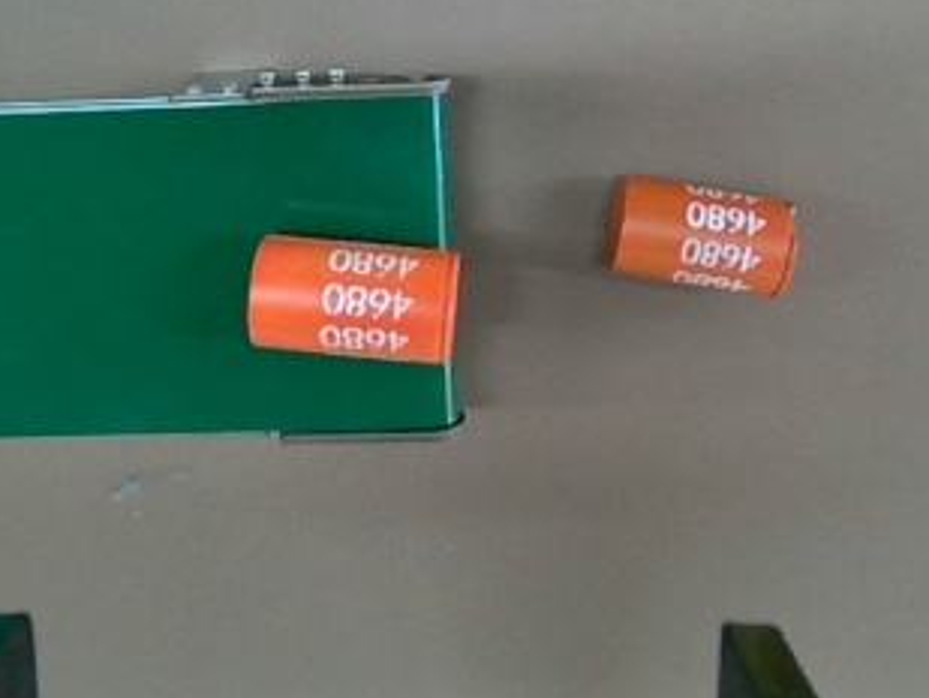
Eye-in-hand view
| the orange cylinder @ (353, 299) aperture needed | 4.6 centimetres. |
